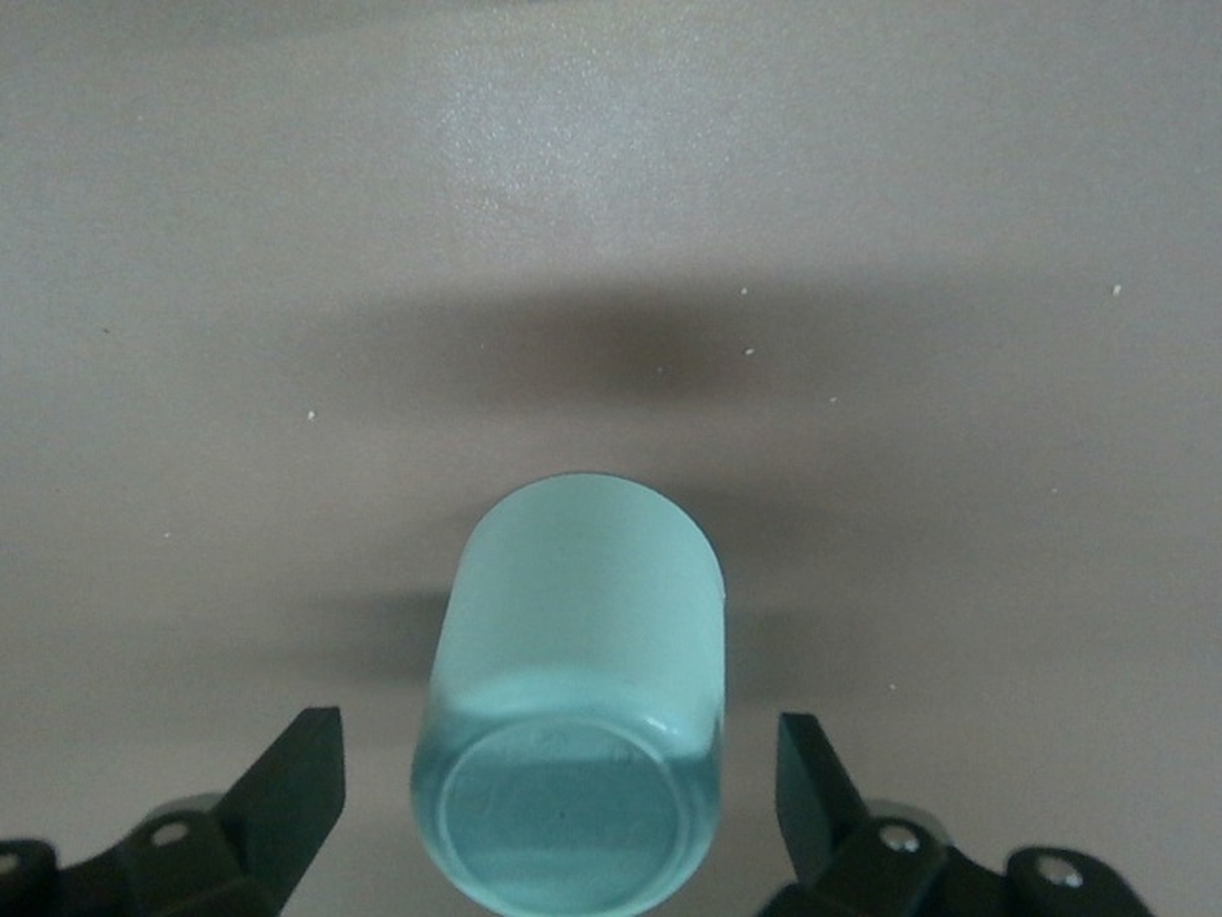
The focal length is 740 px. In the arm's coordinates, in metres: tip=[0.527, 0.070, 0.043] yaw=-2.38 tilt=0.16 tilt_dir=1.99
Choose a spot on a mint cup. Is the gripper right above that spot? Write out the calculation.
Mint cup: at (573, 736)
Where the gripper would land: (567, 730)
Error right in the picture ≈ 0.006 m
Error up in the picture ≈ 0.024 m
Picture right, in the arm's axes = (cos(yaw), sin(yaw)) = (cos(-2.38), sin(-2.38)) = (-0.724, -0.690)
Picture up, in the arm's axes = (-sin(yaw), cos(yaw)) = (0.690, -0.724)
Move = error right * picture right + error up * picture up = 0.006 * (-0.724, -0.690) + 0.024 * (0.690, -0.724) = (0.012, -0.022) m
Target = tip + move = (0.527, 0.070) + (0.012, -0.022) = (0.539, 0.048) m
Distance to move = sqrt(0.012^2 + (-0.022)^2) = 0.025 m
Lined up (within 0.02 m)? 0.025 >= 0.02, so no
